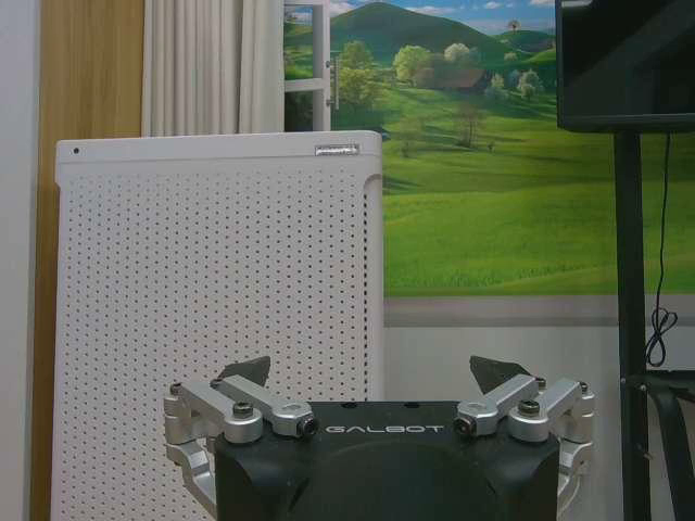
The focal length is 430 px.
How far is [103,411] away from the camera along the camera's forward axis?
686mm

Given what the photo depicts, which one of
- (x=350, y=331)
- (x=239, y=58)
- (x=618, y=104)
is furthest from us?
(x=239, y=58)

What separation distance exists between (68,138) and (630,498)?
56.78 inches

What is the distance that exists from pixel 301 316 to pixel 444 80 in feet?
2.793

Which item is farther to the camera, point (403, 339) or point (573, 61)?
point (403, 339)

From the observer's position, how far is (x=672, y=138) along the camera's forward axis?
111.5 centimetres

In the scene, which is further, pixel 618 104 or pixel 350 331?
pixel 618 104

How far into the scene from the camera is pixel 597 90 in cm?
88.7

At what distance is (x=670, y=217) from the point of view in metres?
1.110

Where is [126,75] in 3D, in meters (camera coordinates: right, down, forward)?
(-0.531, -0.464, 1.019)

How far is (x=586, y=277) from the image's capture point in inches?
44.35

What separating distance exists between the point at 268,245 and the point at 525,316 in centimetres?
77.4

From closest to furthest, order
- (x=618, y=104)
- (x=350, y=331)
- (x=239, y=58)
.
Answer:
1. (x=350, y=331)
2. (x=618, y=104)
3. (x=239, y=58)

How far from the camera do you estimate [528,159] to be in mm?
1147

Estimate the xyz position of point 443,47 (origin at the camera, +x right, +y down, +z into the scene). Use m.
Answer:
(0.265, -0.614, 1.176)

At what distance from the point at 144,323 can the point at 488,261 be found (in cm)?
85.1

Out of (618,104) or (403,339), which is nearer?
(618,104)

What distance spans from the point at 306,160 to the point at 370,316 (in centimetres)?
26.6

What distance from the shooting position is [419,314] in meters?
1.165

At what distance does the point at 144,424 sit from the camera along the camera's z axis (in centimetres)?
67.9

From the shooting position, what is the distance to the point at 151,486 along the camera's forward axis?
67.5 cm

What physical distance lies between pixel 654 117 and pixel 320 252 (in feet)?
2.537

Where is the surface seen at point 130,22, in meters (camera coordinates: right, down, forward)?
(-0.528, -0.601, 1.033)
